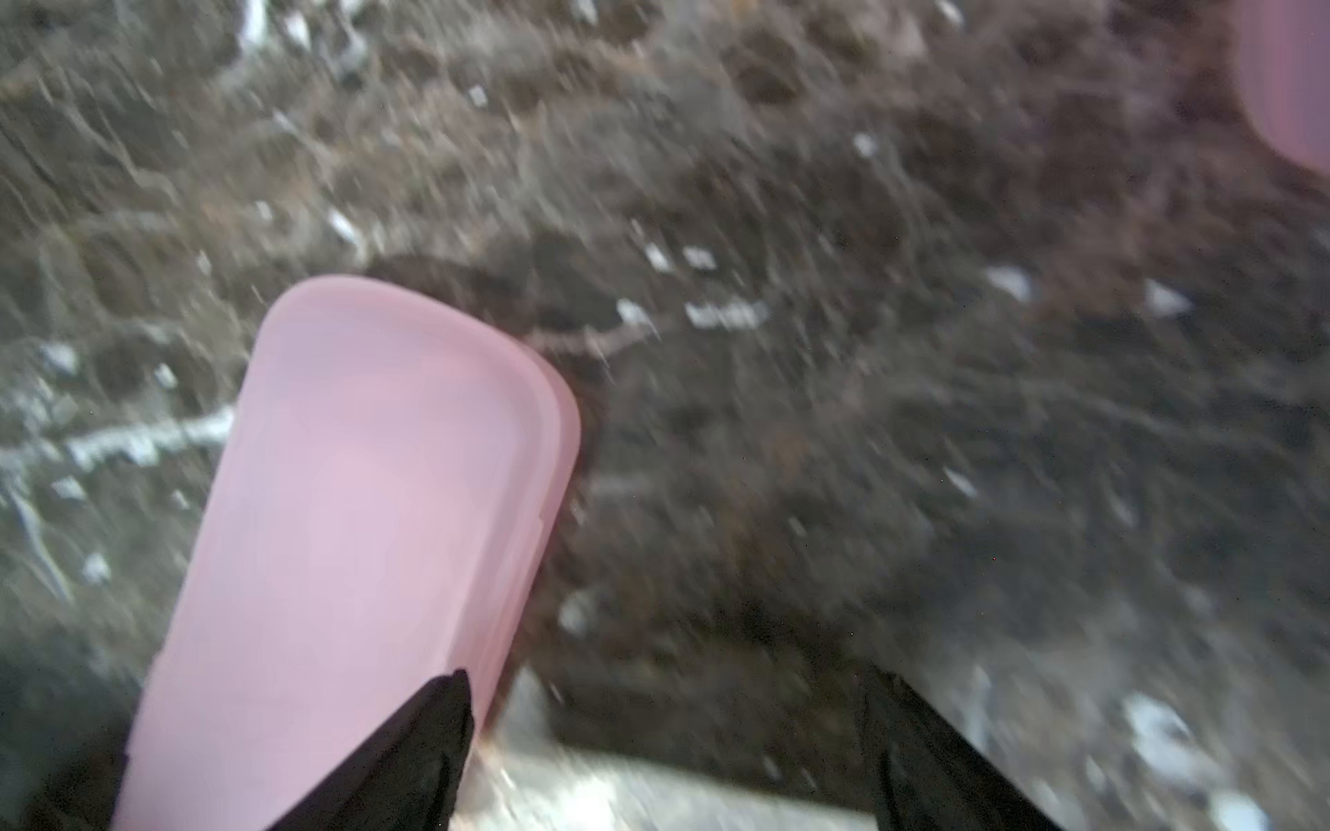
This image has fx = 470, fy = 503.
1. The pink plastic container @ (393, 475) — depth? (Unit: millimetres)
119 millimeters
